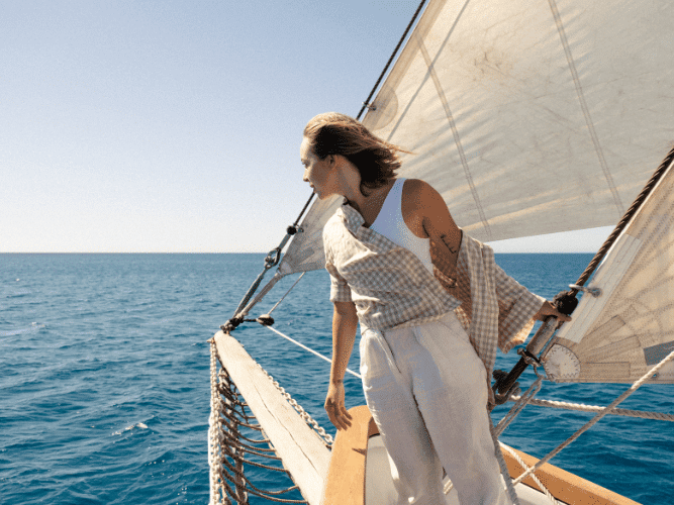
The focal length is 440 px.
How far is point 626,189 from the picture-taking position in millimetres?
2503

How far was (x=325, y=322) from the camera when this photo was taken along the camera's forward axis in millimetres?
27283

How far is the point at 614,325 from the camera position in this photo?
142 cm

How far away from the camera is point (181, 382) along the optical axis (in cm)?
1356

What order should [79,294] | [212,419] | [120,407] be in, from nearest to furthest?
[212,419] < [120,407] < [79,294]

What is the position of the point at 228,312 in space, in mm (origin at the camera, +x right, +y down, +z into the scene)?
(-7919, 4424, 32316)

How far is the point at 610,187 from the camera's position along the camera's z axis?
2.53 m

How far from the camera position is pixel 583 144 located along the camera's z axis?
99.5 inches

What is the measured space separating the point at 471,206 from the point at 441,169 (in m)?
0.33

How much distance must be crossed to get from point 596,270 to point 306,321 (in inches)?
1052

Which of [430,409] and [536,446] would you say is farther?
[536,446]

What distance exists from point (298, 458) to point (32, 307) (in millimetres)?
42108

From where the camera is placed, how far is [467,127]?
110 inches

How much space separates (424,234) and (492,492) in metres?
0.84

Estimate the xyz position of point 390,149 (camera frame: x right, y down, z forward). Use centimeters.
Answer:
(19, -36, 151)

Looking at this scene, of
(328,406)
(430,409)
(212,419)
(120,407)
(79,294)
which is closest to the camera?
(430,409)

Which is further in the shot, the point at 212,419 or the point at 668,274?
the point at 212,419

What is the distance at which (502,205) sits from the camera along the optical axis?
2820 mm

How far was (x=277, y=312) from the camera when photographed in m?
33.2

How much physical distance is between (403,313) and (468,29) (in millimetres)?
2211

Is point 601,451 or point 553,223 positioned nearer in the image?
point 553,223

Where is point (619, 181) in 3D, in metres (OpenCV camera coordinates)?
(1.66, -0.42, 2.50)

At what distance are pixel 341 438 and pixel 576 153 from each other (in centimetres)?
211
